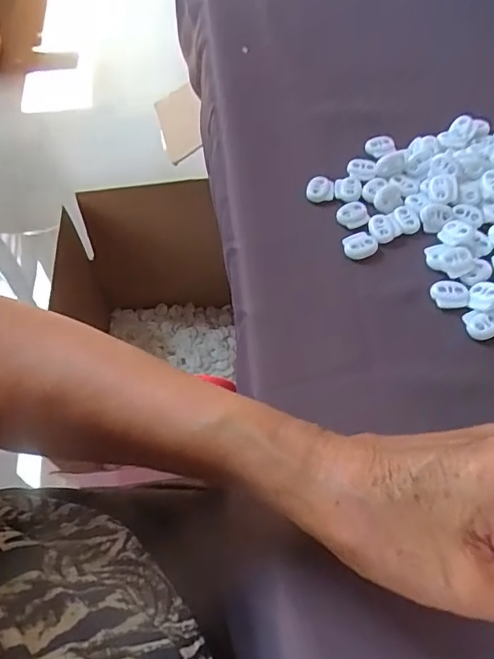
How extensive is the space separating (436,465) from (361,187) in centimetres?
24.5

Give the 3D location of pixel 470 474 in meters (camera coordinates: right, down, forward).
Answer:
(0.078, 0.051, 0.184)

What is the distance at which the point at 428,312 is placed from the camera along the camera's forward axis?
32.2 centimetres

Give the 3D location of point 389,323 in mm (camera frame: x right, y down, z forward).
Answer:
(87, -4, 319)

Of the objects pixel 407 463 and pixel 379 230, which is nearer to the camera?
pixel 407 463

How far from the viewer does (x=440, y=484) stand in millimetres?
186

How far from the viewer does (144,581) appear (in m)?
0.276

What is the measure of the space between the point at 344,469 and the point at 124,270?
0.708m

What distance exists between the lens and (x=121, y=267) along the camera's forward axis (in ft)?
2.773

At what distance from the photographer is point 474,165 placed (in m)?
0.372

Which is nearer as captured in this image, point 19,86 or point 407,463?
point 407,463

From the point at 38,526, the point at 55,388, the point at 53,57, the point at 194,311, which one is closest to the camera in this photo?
the point at 55,388

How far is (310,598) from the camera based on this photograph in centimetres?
24.9

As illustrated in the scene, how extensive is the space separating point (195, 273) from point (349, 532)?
71.7 centimetres

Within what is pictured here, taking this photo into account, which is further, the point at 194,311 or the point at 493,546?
the point at 194,311

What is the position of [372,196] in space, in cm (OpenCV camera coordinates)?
(8.9, -9.4, 37.2)

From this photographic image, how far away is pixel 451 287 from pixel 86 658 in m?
0.275

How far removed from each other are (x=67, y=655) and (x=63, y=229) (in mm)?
626

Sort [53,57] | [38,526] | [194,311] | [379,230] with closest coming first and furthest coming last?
[38,526]
[379,230]
[194,311]
[53,57]

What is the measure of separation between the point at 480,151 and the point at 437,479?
0.939 ft

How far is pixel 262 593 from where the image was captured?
0.256m

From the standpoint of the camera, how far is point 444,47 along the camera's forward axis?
1.881ft

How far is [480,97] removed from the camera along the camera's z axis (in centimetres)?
62.7
